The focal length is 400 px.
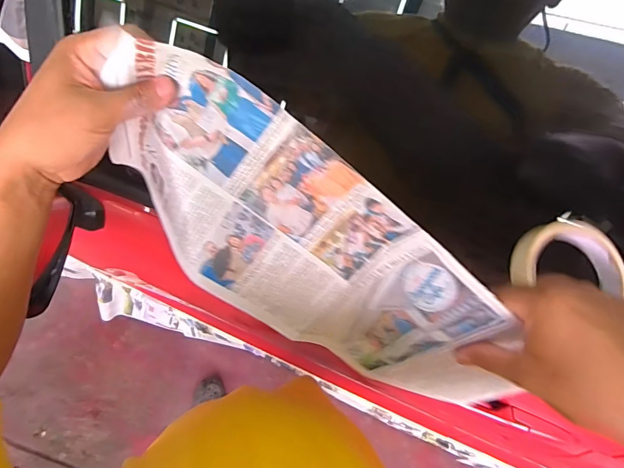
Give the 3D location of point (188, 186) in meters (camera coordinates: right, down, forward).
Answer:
(-0.097, -0.037, 0.303)

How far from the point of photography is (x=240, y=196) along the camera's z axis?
318 millimetres

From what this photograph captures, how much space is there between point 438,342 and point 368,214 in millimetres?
135

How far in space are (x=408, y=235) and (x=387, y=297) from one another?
2.75 inches

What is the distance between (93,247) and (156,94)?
114.1 centimetres

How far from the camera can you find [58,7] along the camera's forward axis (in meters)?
0.406

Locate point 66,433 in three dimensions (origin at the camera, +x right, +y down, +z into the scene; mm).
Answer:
(-856, 694, 1311)

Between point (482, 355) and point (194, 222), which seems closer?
point (194, 222)

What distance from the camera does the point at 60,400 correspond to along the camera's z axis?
138.8cm

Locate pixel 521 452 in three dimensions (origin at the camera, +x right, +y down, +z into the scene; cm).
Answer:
(55.5, 58.4, 113.3)

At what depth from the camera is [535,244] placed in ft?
1.115

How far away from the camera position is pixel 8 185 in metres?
0.270

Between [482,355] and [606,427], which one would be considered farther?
[482,355]

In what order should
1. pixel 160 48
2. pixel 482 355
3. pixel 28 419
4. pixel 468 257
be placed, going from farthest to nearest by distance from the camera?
pixel 28 419 > pixel 468 257 > pixel 482 355 > pixel 160 48

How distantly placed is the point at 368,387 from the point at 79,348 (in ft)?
3.474

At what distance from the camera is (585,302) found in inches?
11.68

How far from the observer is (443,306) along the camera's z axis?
0.335m

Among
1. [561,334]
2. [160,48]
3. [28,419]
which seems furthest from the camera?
[28,419]

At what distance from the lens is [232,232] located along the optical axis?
12.54 inches

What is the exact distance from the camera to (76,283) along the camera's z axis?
1.395 meters

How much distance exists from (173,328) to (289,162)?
4.164 feet

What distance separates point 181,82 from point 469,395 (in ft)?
1.521

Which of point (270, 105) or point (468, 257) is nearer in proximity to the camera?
point (270, 105)
